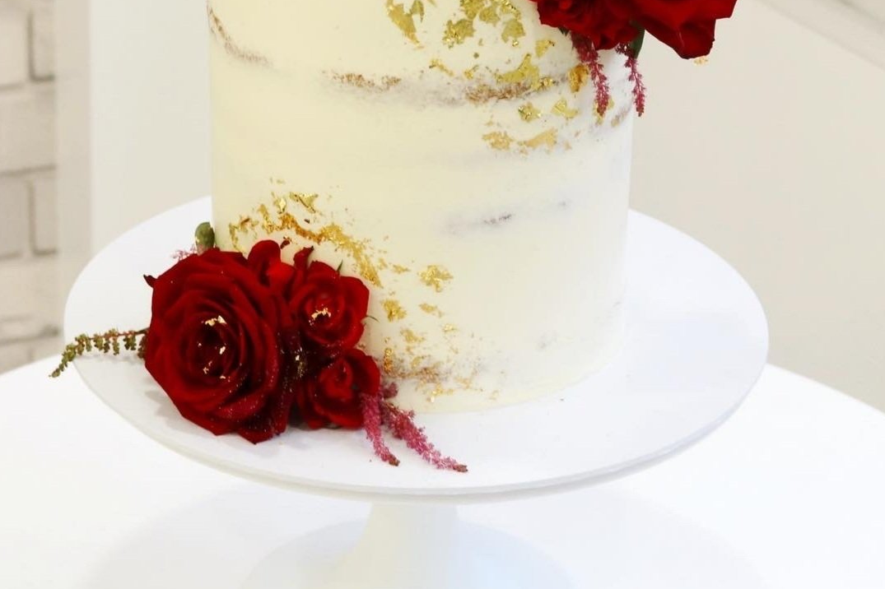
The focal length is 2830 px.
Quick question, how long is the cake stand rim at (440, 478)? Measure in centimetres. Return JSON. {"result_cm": 24.2}
